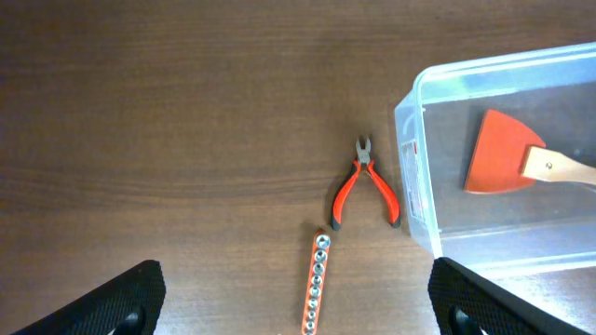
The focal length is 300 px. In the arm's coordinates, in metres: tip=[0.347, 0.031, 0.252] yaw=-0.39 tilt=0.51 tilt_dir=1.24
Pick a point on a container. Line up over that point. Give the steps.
Container: at (522, 232)
Going straight down, the gripper lands at: (304, 207)
Error right in the picture ≈ 0.259 m
Error up in the picture ≈ -0.027 m
Picture right, in the arm's axes = (cos(yaw), sin(yaw)) = (cos(-0.39), sin(-0.39)) = (0.925, -0.380)
Picture up, in the arm's axes = (-sin(yaw), cos(yaw)) = (0.380, 0.925)
Move = error right × picture right + error up × picture up = 0.259 × (0.925, -0.380) + (-0.027) × (0.380, 0.925) = (0.229, -0.123) m
Goal = tip + move = (0.347, 0.031) + (0.229, -0.123) = (0.576, -0.092) m
Length of the move = √(0.229² + (-0.123)²) = 0.260 m
Lined up before moving (within 0.02 m)? 0.260 ≥ 0.02, so no
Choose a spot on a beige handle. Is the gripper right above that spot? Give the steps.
Beige handle: at (551, 167)
Going straight down, the gripper lands at: (304, 207)
Error right in the picture ≈ 0.276 m
Error up in the picture ≈ 0.049 m
Picture right, in the arm's axes = (cos(yaw), sin(yaw)) = (cos(-0.39), sin(-0.39)) = (0.925, -0.380)
Picture up, in the arm's axes = (-sin(yaw), cos(yaw)) = (0.380, 0.925)
Move = error right × picture right + error up × picture up = 0.276 × (0.925, -0.380) + 0.049 × (0.380, 0.925) = (0.274, -0.060) m
Goal = tip + move = (0.347, 0.031) + (0.274, -0.060) = (0.621, -0.029) m
Length of the move = √(0.274² + (-0.060)²) = 0.280 m
Lined up (within 0.02 m)? 0.280 ≥ 0.02, so no
